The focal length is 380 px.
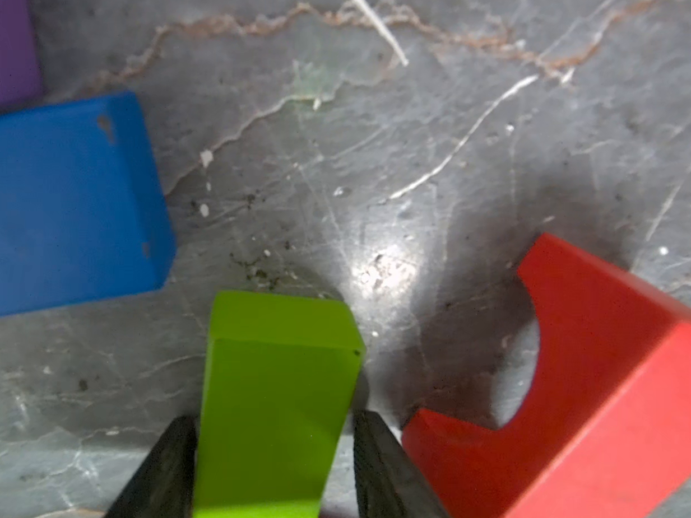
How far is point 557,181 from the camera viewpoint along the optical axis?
3.39 inches

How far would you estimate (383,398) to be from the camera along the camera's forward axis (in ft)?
0.336

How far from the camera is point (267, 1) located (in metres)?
0.057

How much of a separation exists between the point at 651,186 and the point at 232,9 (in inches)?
3.61

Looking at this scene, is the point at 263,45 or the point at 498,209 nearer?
the point at 263,45

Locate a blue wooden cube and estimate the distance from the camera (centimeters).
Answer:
(41, 204), 4.8 centimeters

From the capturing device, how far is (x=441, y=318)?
0.095 m

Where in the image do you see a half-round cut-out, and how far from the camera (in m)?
(611, 401), 0.071 m

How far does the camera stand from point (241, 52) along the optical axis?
0.059m

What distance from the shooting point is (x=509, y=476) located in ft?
0.263

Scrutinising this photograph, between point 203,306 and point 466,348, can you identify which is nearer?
point 203,306

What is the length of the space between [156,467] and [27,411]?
0.124 ft

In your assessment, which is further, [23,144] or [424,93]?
[424,93]

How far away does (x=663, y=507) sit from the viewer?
0.151 meters

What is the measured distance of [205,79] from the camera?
0.060m

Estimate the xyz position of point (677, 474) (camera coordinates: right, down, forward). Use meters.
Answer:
(0.058, 0.036, 0.084)

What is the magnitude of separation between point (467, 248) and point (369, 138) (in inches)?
1.29

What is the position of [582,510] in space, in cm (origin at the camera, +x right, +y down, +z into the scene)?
(4.2, 4.3, 8.4)

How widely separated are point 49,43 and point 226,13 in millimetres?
29
